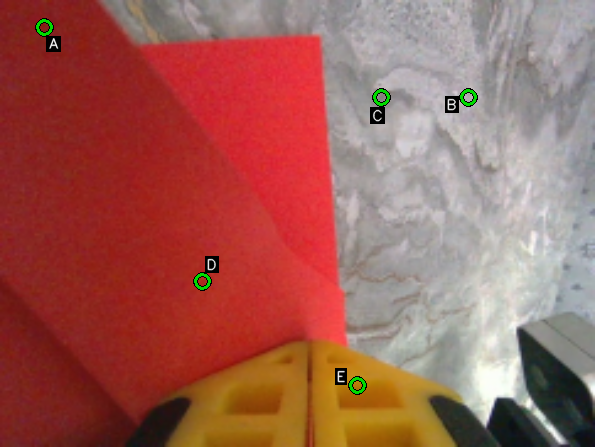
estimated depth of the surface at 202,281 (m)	0.06
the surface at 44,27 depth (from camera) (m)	0.04
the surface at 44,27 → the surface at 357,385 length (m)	0.07
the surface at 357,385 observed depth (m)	0.07
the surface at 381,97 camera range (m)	0.10
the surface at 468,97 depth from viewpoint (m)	0.14
